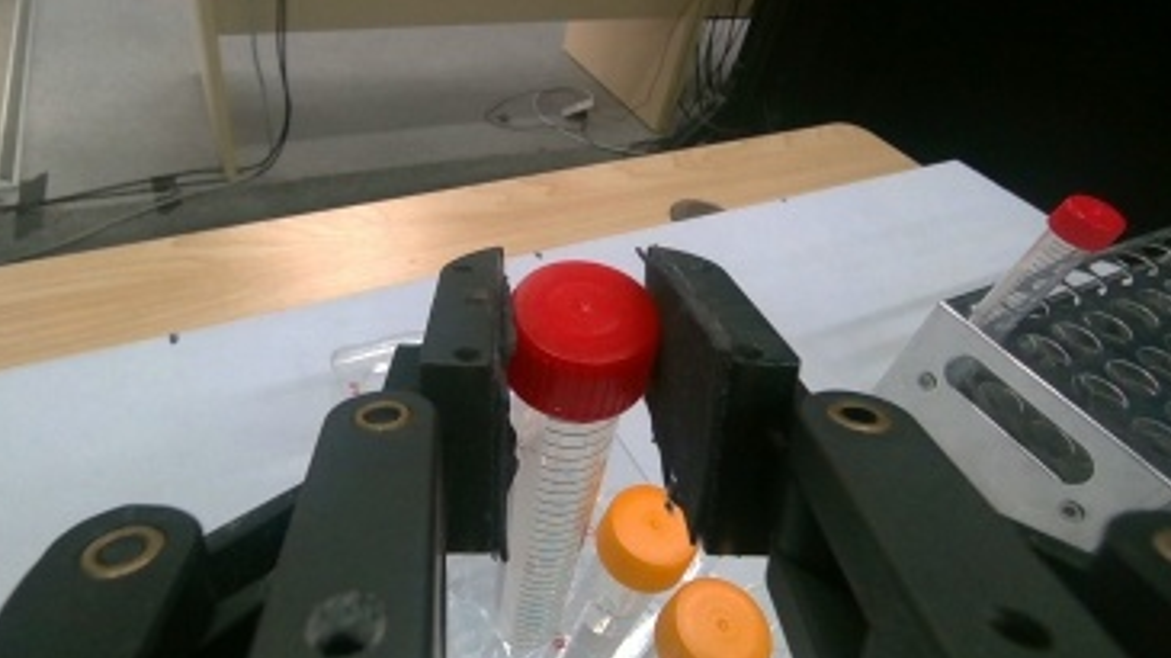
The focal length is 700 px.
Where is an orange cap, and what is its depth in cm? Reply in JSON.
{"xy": [713, 640], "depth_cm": 13.4}
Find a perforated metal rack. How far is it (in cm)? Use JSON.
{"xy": [1050, 406], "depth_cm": 27.2}
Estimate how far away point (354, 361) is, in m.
0.239
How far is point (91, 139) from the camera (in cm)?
165.1
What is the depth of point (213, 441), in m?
0.291
